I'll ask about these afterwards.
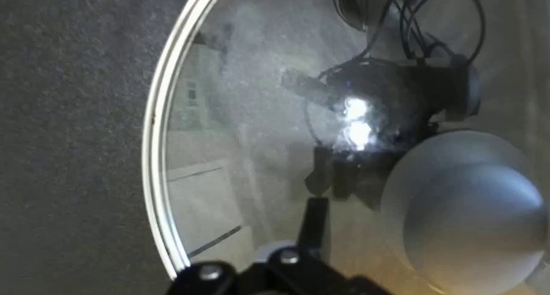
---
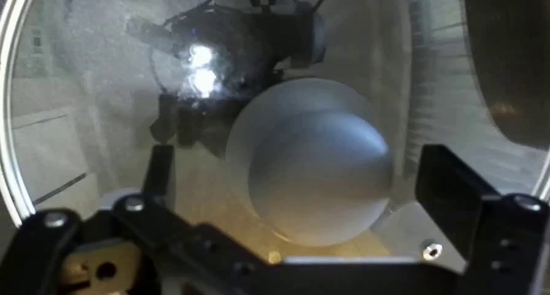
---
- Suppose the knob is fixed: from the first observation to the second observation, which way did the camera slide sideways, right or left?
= right
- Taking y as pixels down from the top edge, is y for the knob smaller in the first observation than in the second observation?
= no
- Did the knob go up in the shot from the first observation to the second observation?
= yes
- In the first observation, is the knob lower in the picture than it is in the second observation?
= yes
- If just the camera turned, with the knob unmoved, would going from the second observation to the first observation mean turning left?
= yes
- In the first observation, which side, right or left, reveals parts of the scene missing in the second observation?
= left
